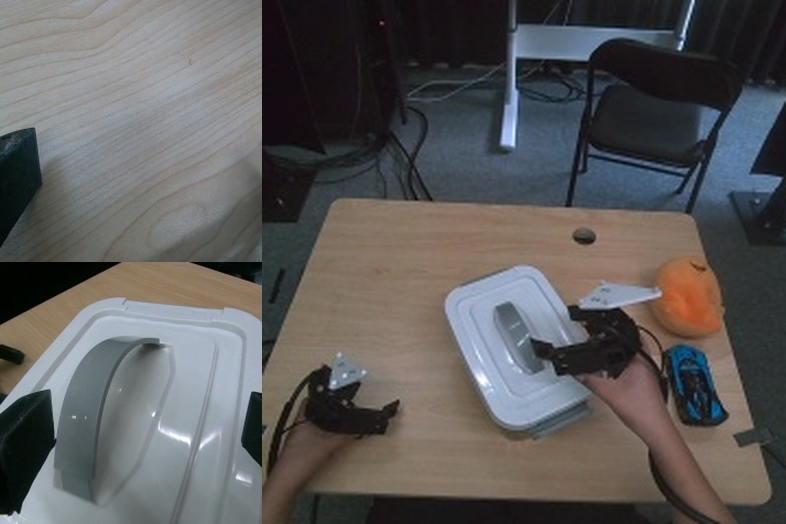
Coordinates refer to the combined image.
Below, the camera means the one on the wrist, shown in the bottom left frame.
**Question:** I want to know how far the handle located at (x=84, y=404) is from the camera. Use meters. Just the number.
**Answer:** 0.123

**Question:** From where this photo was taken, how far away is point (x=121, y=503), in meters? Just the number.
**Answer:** 0.134

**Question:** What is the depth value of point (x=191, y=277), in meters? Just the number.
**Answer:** 0.504

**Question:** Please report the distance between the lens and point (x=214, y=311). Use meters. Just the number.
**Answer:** 0.208

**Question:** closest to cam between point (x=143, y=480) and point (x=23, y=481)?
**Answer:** point (x=23, y=481)

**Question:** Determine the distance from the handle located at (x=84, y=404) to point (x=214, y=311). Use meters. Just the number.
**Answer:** 0.149

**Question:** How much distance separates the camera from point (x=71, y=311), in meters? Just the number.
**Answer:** 0.475

